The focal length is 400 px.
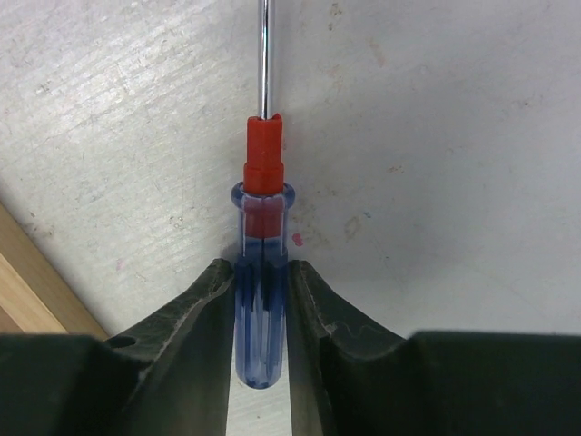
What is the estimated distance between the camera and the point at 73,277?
14.9 cm

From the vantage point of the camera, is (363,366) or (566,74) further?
(566,74)

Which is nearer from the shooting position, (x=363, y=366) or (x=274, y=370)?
(x=363, y=366)

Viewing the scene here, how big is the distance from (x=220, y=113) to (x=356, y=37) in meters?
0.048

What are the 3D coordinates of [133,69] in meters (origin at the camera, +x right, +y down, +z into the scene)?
(-0.050, -0.047, 0.121)

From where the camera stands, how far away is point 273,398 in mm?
175

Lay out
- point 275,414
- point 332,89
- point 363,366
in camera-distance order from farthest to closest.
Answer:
point 275,414 → point 332,89 → point 363,366

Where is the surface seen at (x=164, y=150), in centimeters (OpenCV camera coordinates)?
(-4.3, -2.3, 13.2)

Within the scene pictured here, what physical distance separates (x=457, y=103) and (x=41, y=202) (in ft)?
0.483

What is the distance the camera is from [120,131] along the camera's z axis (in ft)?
0.422

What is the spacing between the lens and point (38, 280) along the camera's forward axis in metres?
0.139

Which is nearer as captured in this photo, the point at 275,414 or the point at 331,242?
the point at 331,242

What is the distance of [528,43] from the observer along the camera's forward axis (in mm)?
123

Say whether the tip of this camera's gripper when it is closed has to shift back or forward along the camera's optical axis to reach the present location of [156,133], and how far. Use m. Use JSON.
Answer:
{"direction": "back", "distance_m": 0.020}

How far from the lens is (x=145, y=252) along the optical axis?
0.146m

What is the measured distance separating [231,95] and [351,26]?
0.042 metres

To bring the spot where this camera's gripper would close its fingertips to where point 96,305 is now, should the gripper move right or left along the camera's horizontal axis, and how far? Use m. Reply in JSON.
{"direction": "left", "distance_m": 0.066}

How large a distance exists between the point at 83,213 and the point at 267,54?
3.38 inches

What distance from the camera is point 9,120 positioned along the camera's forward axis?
12.5 cm

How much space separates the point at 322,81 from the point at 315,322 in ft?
0.251

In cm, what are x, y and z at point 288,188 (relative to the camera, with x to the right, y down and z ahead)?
(-0.1, -1.0, 13.0)

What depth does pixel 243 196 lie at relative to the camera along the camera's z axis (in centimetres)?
12.5

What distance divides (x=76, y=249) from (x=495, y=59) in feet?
0.518

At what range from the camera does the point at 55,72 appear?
0.121 metres

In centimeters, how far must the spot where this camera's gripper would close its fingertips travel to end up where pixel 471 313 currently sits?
8.7

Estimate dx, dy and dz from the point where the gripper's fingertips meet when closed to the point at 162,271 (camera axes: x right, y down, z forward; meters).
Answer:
(-0.038, 0.002, 0.000)

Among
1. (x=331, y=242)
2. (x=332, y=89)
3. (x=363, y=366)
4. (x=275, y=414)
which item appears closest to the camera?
(x=363, y=366)
